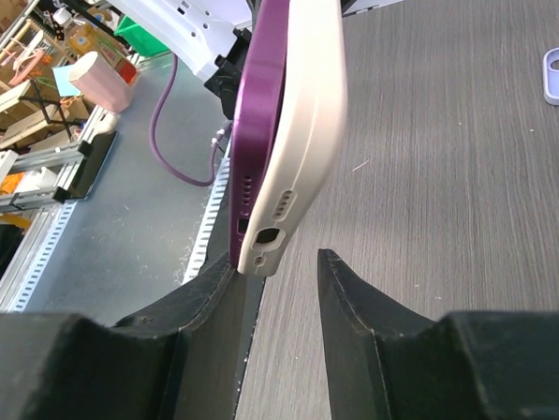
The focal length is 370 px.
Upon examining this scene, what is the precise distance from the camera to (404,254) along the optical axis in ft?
1.247

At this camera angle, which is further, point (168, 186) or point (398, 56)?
point (168, 186)

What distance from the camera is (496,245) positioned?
343mm

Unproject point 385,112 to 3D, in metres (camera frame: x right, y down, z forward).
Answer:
(0.141, -0.130, 0.485)

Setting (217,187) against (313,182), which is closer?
(313,182)

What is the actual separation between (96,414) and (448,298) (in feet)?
1.158

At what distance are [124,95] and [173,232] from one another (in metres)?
0.410

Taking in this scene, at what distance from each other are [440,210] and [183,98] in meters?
0.547

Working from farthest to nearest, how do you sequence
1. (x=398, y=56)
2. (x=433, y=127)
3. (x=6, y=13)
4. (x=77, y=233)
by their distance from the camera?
(x=6, y=13) → (x=77, y=233) → (x=398, y=56) → (x=433, y=127)

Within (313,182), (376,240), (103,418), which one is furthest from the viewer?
(376,240)

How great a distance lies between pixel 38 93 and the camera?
2539mm

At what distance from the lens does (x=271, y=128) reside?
0.217ft

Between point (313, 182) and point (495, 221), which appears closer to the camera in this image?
point (313, 182)

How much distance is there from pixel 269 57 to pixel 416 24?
1.865 ft

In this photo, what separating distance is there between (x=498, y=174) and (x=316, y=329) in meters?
0.250

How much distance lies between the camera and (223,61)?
42.9cm

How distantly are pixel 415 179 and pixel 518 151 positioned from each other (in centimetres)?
10.7

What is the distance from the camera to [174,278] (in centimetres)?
50.6

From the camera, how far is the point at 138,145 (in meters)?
0.719

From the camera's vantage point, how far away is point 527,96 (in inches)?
15.82

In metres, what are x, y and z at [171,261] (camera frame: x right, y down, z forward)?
(-0.154, 0.073, 0.526)

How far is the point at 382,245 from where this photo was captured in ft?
1.301

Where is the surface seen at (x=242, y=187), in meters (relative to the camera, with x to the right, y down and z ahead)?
(-0.007, -0.005, 0.076)
